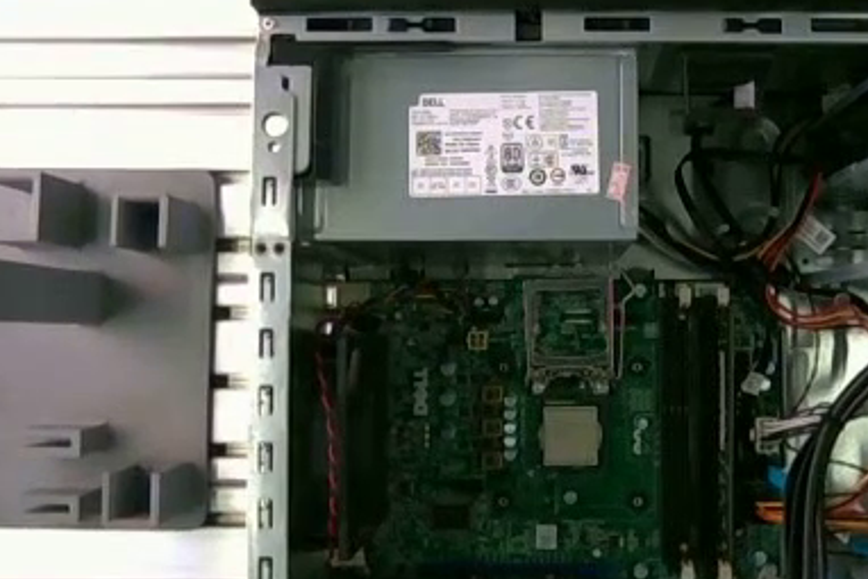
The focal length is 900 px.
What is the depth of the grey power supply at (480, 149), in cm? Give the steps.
Real size ~ 12.2 cm
Endpoints: (339, 149), (637, 149)
Apparent size = 637 - 339 = 298 px
Distance from the camera = focal length * real size / apparent size = 900 * 12.2 / 298 = 36.8 cm
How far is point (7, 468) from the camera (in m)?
0.51
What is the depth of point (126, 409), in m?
0.51
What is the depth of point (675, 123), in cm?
52.4
